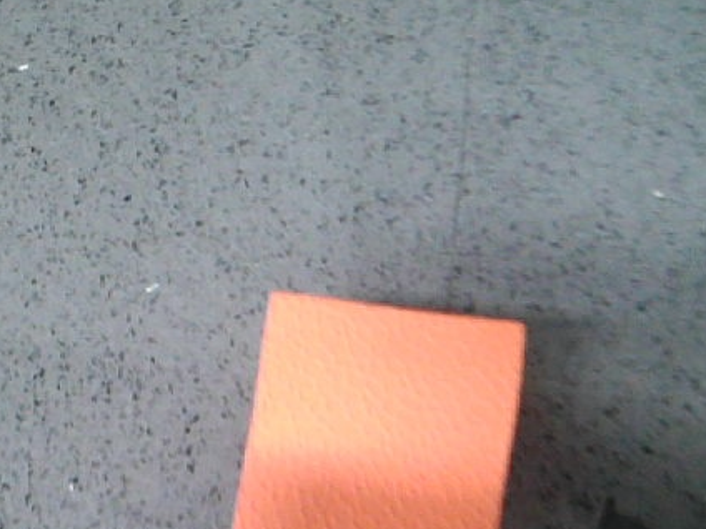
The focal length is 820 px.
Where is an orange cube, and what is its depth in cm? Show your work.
Position in the image: (385, 418)
Opposite edges: (252, 421), (509, 458)
Apparent size = √((509 - 252)² + (458 - 421)²) = 260 px
Physical size ≈ 5.9 cm
Depth = focal length × physical size / apparent size = 820 × 5.9 / 260 = 18.6 cm
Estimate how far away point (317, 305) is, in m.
0.20
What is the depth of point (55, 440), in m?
0.26
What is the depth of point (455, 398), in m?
0.19
